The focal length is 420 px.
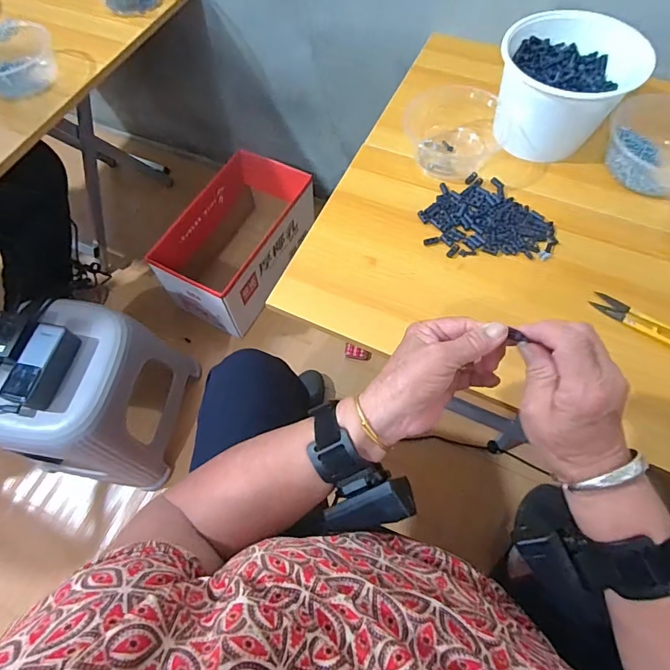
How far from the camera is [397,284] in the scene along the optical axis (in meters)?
0.505

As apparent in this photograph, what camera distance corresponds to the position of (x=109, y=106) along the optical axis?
1.225 m

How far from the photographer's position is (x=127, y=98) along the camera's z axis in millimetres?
1157

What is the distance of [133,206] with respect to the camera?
4.090 ft

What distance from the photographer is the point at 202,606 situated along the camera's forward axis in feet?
0.738

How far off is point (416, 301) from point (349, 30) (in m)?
0.583

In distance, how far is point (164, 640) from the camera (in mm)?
193

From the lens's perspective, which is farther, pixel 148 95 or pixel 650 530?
pixel 148 95

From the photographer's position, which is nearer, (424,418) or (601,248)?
(424,418)

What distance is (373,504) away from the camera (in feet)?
1.031

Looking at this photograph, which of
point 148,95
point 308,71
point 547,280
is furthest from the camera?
point 148,95

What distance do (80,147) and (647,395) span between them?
3.573 feet

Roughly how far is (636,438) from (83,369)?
0.727 metres

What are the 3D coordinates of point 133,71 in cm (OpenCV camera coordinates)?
(-52.7, -69.0, 105.9)

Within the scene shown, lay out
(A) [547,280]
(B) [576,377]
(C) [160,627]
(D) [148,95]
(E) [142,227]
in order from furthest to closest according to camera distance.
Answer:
(E) [142,227], (D) [148,95], (A) [547,280], (B) [576,377], (C) [160,627]

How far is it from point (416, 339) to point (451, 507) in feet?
2.113

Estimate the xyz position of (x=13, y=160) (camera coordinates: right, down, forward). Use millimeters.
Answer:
(-487, -264, 603)

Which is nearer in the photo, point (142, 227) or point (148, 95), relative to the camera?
point (148, 95)

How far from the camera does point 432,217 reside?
535 millimetres

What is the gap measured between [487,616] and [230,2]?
40.25 inches

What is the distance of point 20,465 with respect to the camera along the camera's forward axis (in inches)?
33.45

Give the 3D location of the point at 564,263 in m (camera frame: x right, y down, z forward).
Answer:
(0.265, -0.084, 0.505)

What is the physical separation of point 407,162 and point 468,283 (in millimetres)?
200
